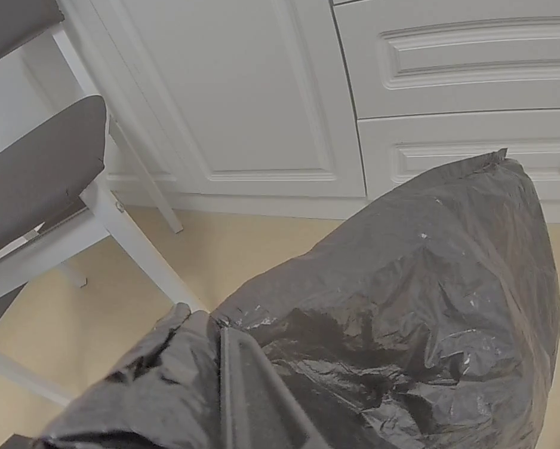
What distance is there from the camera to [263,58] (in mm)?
435

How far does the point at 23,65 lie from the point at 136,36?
1.427 ft

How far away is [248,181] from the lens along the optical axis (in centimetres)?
67.7

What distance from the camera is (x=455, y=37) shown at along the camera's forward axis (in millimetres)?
341

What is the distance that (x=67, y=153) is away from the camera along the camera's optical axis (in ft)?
1.000

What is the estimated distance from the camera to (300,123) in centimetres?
51.9

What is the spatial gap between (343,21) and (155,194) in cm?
58.2

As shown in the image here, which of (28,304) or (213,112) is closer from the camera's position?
(213,112)

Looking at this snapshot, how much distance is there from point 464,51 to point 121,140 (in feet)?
2.123

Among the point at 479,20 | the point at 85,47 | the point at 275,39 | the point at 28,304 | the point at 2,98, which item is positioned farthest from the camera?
the point at 28,304

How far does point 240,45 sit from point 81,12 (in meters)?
0.335

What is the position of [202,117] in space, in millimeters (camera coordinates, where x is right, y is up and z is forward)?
(-148, 208, 563)

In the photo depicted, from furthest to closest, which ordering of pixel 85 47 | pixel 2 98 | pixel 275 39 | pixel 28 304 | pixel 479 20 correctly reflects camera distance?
pixel 28 304 > pixel 2 98 > pixel 85 47 > pixel 275 39 > pixel 479 20

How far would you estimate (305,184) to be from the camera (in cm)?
63.5

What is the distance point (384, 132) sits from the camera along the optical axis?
0.487 m

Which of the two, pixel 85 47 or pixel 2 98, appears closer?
pixel 85 47

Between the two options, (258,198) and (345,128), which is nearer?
(345,128)

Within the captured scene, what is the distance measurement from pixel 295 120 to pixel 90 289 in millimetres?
700

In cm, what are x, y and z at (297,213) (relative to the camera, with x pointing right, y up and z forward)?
(4.0, 2.6, 72.4)

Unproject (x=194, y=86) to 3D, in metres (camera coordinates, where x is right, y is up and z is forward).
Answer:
(-0.149, 0.249, 0.508)

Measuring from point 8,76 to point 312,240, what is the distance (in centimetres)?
91.1

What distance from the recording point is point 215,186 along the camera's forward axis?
0.728 metres

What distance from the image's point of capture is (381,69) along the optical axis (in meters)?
0.405
